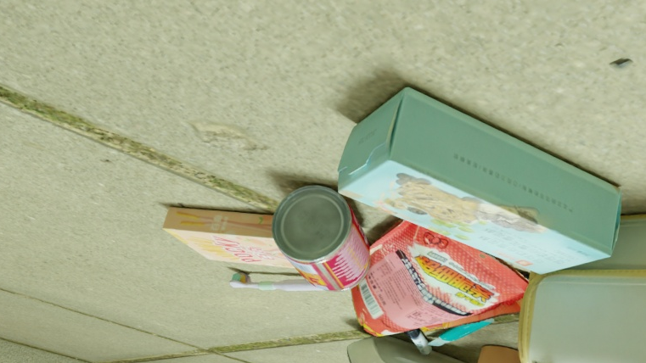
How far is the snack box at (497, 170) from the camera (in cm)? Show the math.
Endpoints: (350, 132), (615, 243)
Real size ≈ 18.6 cm
Size in the image = √((615 − 350)² + (243 − 132)²) = 287 px
Focal length ≈ 780 px
Distance from the camera = focal length × real size ÷ size in the image = 780 × 18.6 ÷ 287 = 50.6 cm
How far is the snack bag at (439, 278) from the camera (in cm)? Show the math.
Endpoints: (351, 288), (526, 288)
Real size ≈ 15.8 cm
Size in the image = 526 − 351 = 175 px
Distance from the camera = focal length × real size ÷ size in the image = 780 × 15.8 ÷ 175 = 70.4 cm
